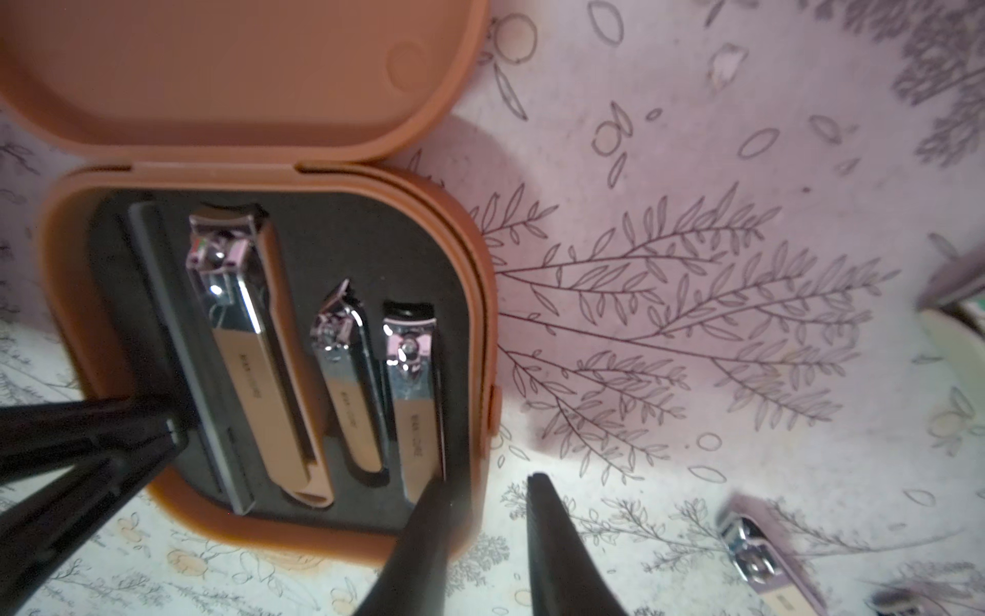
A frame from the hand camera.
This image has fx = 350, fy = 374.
If fog creeps into the image from the top edge, which of the grey nail file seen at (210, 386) or the lid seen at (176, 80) is swallowed first? the lid
Which word, right or left, makes 'the lid is not to the ___ of the gripper' true from the camera's view? right
I want a half-size crop that includes the grey nail file. Which half do I discard, right or left? right
Trimming the picture strip by strip from its top, does the lid survive longer than the grey nail file? no
When adding a border on one side to centre the lid, which side is left without a border, left or right? right
Would shoving the brown case seen at (244, 95) rightward bring it closer to the middle of the picture? yes
